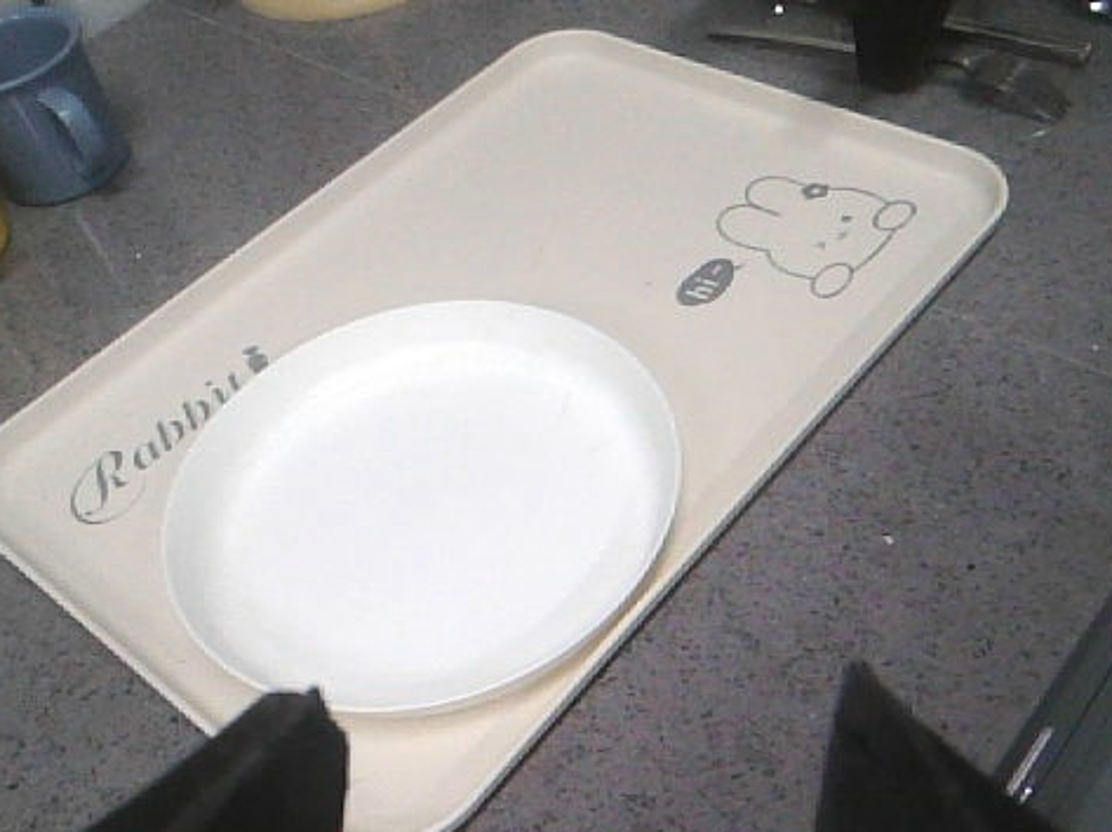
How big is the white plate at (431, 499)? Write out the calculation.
Real size ~ 18.2 cm
Edge pixels: (170, 593), (674, 425)
Size in the image = sqrt((674 - 170)**2 + (593 - 425)**2) = 531 px
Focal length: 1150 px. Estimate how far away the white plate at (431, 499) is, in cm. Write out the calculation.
Depth = focal length * real size / size in the image = 1150 * 18.2 / 531 = 39.4 cm
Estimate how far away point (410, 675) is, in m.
0.37
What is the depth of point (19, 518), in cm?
44.5
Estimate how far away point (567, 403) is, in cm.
43.6
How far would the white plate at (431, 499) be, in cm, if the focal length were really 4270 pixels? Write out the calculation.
Depth = focal length * real size / size in the image = 4270 * 18.2 / 531 = 146.4 cm
